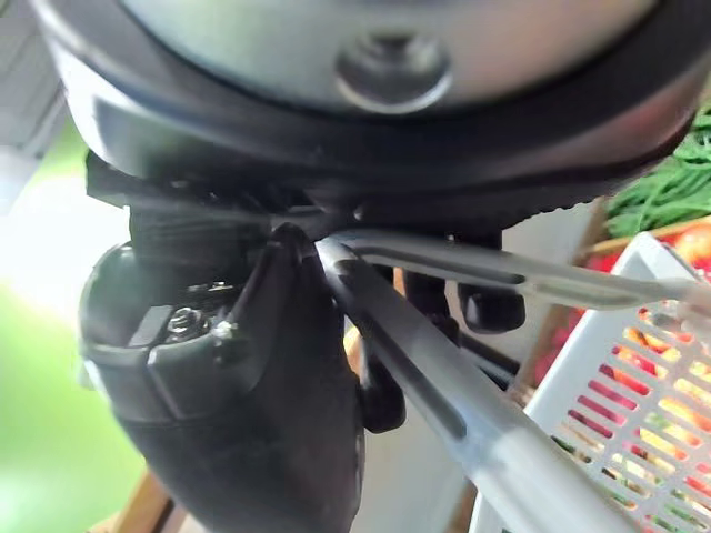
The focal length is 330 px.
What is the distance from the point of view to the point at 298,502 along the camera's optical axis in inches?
2.62

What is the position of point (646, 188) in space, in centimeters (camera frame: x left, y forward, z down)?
(-49.6, 58.4, -14.5)

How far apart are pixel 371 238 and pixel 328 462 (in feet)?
0.176

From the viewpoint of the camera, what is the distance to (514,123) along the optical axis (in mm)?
52

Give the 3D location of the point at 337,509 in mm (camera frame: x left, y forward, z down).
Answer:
(6, 78, 55)

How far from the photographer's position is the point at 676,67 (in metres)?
0.047

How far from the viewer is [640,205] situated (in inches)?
22.56

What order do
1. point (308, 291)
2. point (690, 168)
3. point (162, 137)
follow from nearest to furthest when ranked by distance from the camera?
point (162, 137)
point (308, 291)
point (690, 168)

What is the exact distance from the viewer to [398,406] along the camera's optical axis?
10.8 cm

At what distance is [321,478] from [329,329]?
0.031m

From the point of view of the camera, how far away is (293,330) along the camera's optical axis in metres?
0.063

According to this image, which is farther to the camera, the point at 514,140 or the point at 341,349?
the point at 341,349

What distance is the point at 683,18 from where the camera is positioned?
44 mm

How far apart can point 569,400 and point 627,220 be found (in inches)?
19.49

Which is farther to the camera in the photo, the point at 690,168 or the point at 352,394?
the point at 690,168

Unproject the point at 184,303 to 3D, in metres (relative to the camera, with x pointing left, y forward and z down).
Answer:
(0.030, 0.056, 0.005)

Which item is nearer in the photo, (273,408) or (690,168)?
(273,408)

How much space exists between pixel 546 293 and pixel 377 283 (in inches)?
2.05

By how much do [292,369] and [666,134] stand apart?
7.6cm

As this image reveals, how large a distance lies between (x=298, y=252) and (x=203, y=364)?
0.090 ft

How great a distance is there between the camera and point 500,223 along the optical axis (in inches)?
3.55

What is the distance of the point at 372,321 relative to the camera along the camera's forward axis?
79 mm

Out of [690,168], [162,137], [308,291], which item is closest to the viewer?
[162,137]
